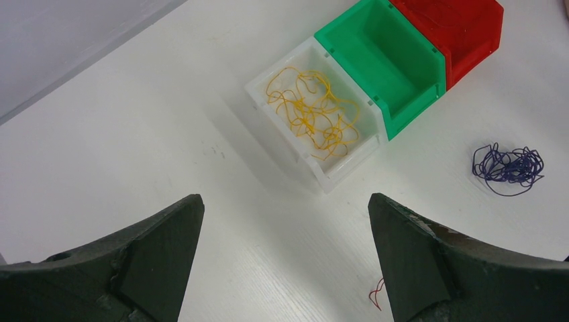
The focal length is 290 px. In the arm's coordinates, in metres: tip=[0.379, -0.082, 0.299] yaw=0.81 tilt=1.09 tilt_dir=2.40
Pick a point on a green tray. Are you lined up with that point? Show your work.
Green tray: pixel (386, 55)
Spot straight below the gripper: (292, 213)
Offset right in the image ≈ 0.156 m
Offset up in the image ≈ 0.256 m
Image right, in the arm's axes = (cos(yaw), sin(yaw)) = (cos(0.81), sin(0.81)) = (0.689, 0.724)
Image up, in the arm's axes = (-sin(yaw), cos(yaw)) = (-0.724, 0.689)
Move = offset right × image right + offset up × image up = 0.156 × (0.689, 0.724) + 0.256 × (-0.724, 0.689) = (-0.078, 0.289) m
Goal = tip + move = (0.379, -0.082) + (-0.078, 0.289) = (0.301, 0.207) m
Length of the move = √((-0.078)² + 0.289²) = 0.299 m
Lined up (within 0.02 m)? 0.299 ≥ 0.02, so no
